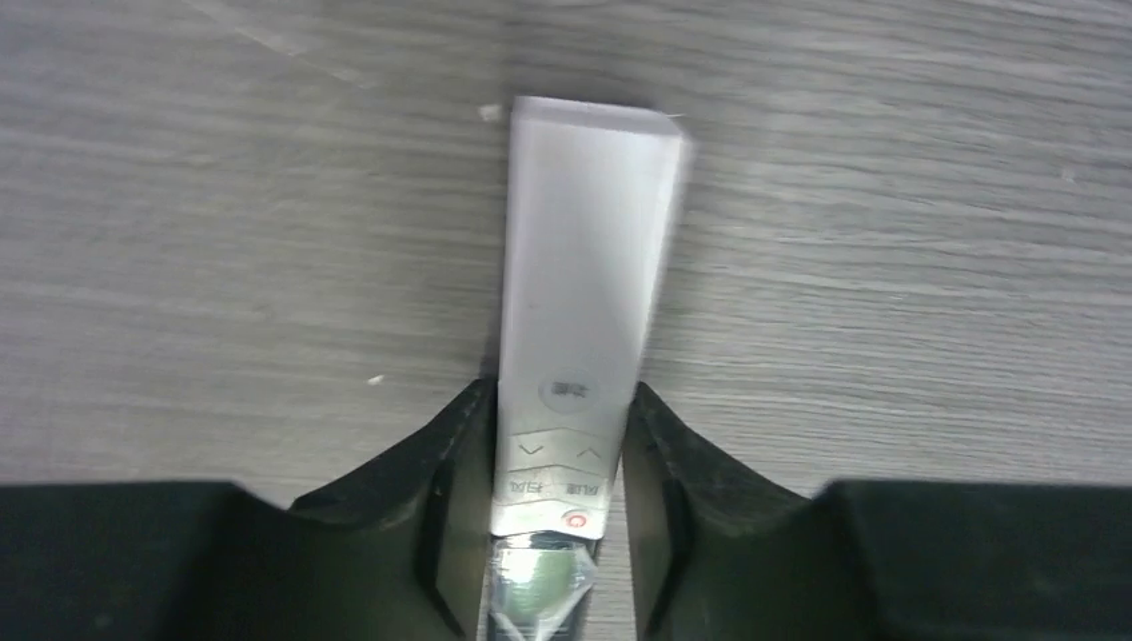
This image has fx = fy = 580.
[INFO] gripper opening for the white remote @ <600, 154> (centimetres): 3.0
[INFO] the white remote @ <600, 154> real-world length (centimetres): 9.7
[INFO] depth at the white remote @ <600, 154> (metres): 0.105
